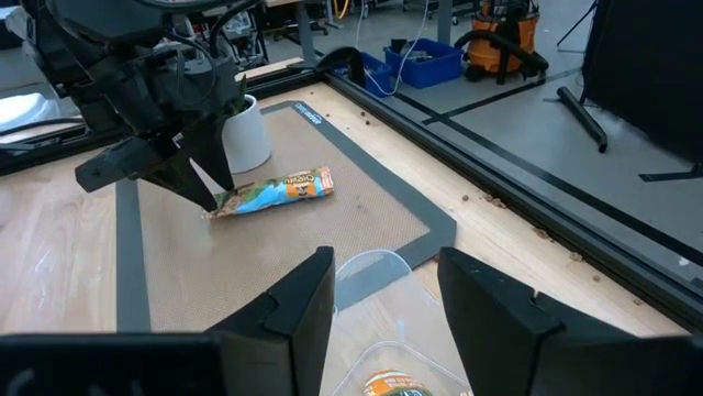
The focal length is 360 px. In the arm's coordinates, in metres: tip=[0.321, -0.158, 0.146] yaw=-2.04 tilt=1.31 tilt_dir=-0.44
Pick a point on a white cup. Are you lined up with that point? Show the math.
White cup: pixel (246, 134)
Where the gripper would land if lowered straight down: below the picture
Offset right in the picture ≈ -0.148 m
Offset up in the picture ≈ 0.313 m
Picture right, in the arm's axes = (cos(yaw), sin(yaw)) = (cos(-2.04), sin(-2.04)) = (-0.452, -0.892)
Picture up, in the arm's axes = (-sin(yaw), cos(yaw)) = (0.892, -0.452)
Move = offset right * picture right + offset up * picture up = -0.148 * (-0.452, -0.892) + 0.313 * (0.892, -0.452) = (0.346, -0.009) m
Goal = tip + move = (0.321, -0.158) + (0.346, -0.009) = (0.667, -0.167) m
Distance to move = sqrt(0.346^2 + (-0.009)^2) = 0.346 m
Lined up (within 0.02 m)? 0.346 >= 0.02, so no
